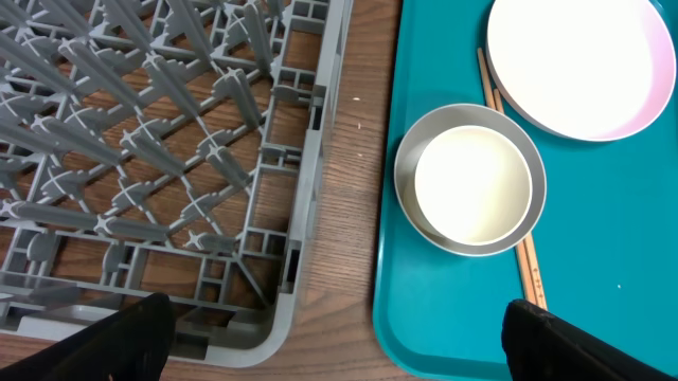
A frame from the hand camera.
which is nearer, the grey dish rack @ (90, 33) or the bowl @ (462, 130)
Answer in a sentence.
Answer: The grey dish rack @ (90, 33) and the bowl @ (462, 130) differ in depth, and the closer of them is the bowl.
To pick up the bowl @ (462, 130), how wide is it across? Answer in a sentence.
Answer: The real width of the bowl @ (462, 130) is roughly 0.119 meters.
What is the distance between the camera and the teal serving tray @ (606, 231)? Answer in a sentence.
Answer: The distance from the camera to the teal serving tray @ (606, 231) is 0.314 meters.
